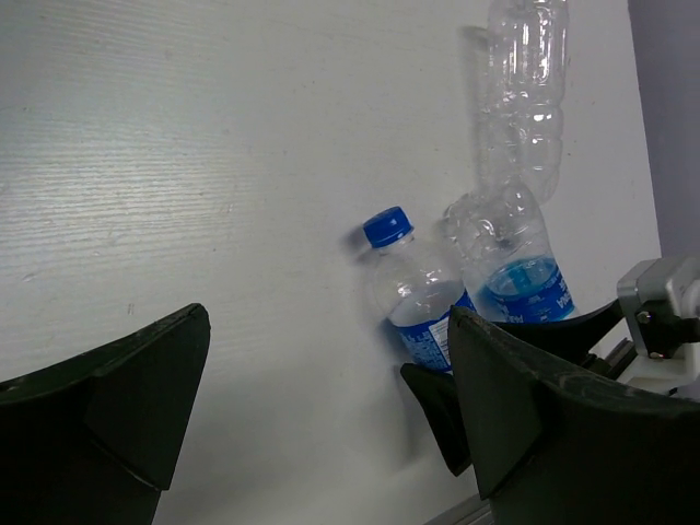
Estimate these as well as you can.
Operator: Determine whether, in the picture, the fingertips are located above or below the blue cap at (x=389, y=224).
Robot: below
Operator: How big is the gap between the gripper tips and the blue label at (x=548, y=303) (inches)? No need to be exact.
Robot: 10
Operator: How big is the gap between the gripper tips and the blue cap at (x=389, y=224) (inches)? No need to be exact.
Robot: 6
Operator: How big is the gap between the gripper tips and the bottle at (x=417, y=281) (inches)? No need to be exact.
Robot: 6
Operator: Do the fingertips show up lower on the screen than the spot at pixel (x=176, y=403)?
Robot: no
